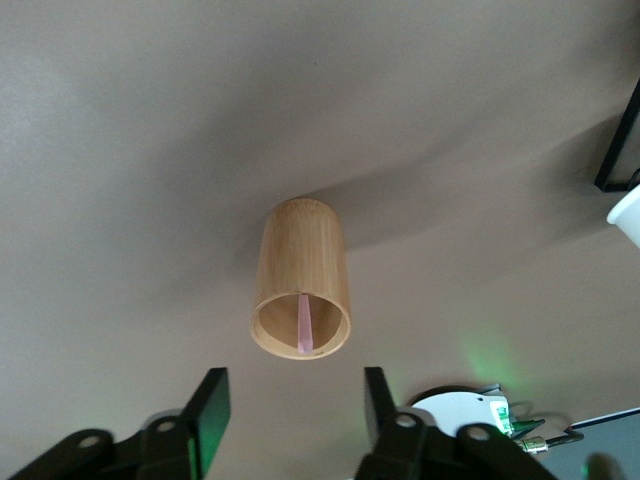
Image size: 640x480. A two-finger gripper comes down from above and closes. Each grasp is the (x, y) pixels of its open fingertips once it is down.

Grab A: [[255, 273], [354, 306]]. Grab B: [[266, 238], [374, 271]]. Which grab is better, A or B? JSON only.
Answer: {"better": "A", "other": "slips"}

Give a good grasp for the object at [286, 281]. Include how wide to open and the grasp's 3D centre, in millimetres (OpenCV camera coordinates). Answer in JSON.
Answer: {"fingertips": [[247, 299], [355, 300]], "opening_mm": 90, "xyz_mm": [-17, 49, 326]}

